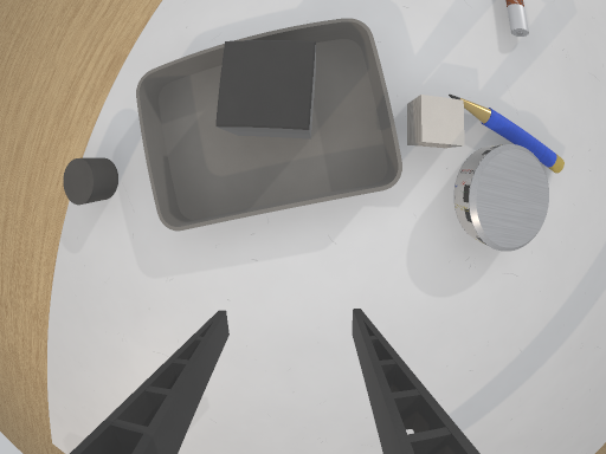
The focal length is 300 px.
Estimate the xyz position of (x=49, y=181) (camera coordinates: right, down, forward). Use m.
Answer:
(-1.195, -0.214, 1.044)

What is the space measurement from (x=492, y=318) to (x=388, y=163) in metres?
0.188

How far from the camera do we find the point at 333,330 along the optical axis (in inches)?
9.95

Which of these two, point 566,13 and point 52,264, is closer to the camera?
point 566,13

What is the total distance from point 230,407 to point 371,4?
1.354ft

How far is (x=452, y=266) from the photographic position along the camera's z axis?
23.7 cm

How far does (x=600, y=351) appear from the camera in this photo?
253 millimetres

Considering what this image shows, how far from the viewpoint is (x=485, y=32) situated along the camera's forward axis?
0.194 metres

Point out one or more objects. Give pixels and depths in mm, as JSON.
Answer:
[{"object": "cylinder", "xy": [90, 180], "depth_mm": 199}, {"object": "marker", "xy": [514, 134], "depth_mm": 198}, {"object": "block", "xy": [268, 88], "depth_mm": 161}, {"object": "battery", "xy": [517, 18], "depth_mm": 174}, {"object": "can", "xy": [502, 196], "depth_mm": 189}, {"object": "tray", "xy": [260, 164], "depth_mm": 225}]

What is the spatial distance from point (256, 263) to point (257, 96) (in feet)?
0.440

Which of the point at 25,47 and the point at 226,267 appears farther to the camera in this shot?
the point at 25,47

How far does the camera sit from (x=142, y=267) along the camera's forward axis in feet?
0.820

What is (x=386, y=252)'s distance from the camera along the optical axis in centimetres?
23.7

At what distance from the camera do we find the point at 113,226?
24.4 centimetres

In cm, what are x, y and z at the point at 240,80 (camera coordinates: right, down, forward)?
(-3.7, -8.6, 16.0)

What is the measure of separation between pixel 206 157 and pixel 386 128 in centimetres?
13.9

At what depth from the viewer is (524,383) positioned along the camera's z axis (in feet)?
0.860

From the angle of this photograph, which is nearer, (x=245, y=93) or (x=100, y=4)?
(x=245, y=93)
